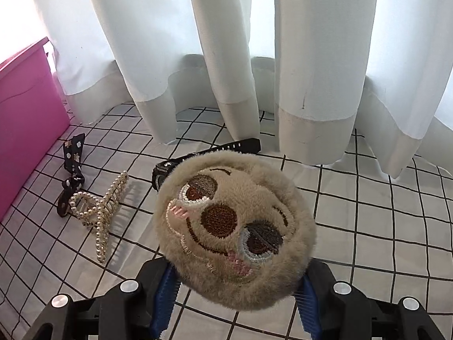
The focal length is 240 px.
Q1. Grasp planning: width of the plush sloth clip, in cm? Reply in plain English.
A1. Approximately 6.5 centimeters.

